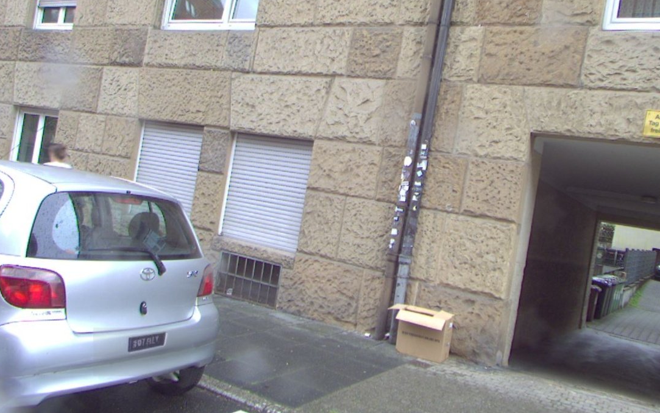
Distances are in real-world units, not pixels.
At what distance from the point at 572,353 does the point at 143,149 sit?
7.77 metres

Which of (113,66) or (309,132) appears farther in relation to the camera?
(113,66)

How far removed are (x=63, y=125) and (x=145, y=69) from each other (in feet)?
6.67

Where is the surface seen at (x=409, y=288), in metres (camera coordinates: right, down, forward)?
(0.90, 0.88, 6.69)

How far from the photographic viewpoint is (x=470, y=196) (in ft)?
21.0

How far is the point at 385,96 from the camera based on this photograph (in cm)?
705

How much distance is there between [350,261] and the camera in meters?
7.12

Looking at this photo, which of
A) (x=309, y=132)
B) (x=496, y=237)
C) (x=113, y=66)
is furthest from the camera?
(x=113, y=66)

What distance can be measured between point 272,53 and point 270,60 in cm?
10

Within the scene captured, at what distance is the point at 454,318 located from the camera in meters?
6.30

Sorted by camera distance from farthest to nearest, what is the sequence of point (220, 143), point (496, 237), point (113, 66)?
point (113, 66), point (220, 143), point (496, 237)

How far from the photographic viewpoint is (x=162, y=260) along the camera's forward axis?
3725 mm

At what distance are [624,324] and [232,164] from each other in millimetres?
12524

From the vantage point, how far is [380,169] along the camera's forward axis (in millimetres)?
7019

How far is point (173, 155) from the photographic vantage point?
29.5 feet

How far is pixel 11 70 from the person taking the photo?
11.3 metres

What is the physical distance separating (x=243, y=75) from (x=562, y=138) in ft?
14.1

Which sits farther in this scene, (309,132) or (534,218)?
(309,132)

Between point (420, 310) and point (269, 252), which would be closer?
point (420, 310)

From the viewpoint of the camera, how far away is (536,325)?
1023 centimetres

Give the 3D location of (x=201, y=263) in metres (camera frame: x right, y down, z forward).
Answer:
(-0.87, 0.37, 4.10)

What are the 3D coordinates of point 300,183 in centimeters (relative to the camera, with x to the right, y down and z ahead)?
(-38, -29, 776)

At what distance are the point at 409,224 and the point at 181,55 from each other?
4.46 meters
